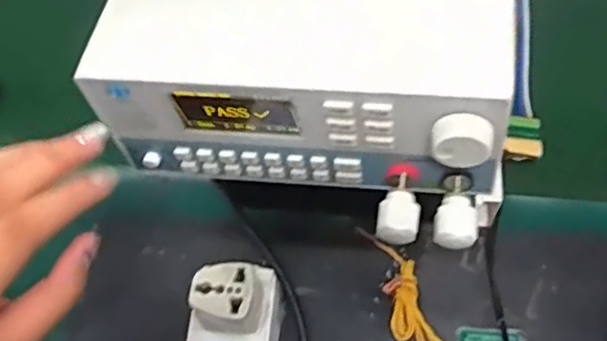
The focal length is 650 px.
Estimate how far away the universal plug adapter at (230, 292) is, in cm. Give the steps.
Endpoints: (187, 296), (264, 296)
Actual span ≈ 4.8 cm
Span in the image = 264 − 187 = 77 px
Depth = focal length × actual span ÷ span in the image = 650 × 4.8 ÷ 77 = 40.5 cm
